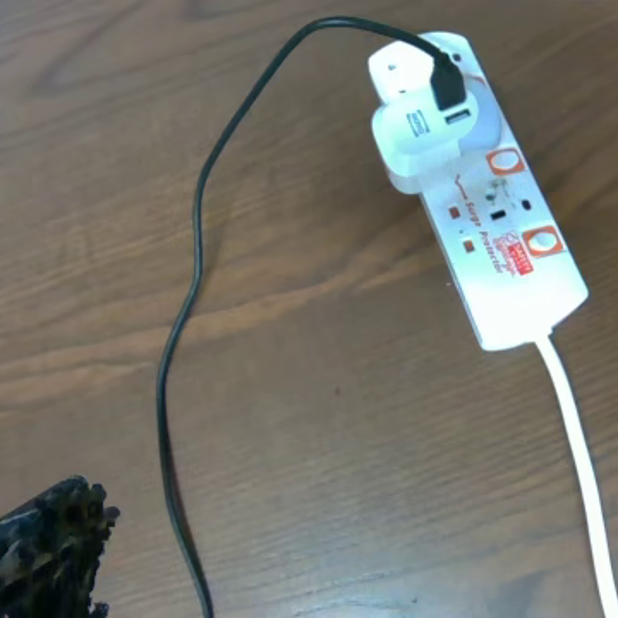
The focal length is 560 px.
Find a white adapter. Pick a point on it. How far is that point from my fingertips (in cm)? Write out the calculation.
Where the fingertips would meet: pixel (355, 511), depth ≈ 9.5 cm
White adapter: pixel (452, 153), depth ≈ 30.5 cm
Ahead = object depth − fingertip depth = 30.5 − 9.5 = 21.0 cm
Right of the fingertips ≈ 5.2 cm
Down from the fingertips ≈ -11.9 cm
Total distance = √(ahead² + right² + down²) = √(21.0² + 5.2² + (-11.9)²) = 24.7 cm
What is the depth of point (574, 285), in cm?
30.7
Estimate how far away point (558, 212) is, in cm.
34.2
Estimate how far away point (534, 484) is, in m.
0.305
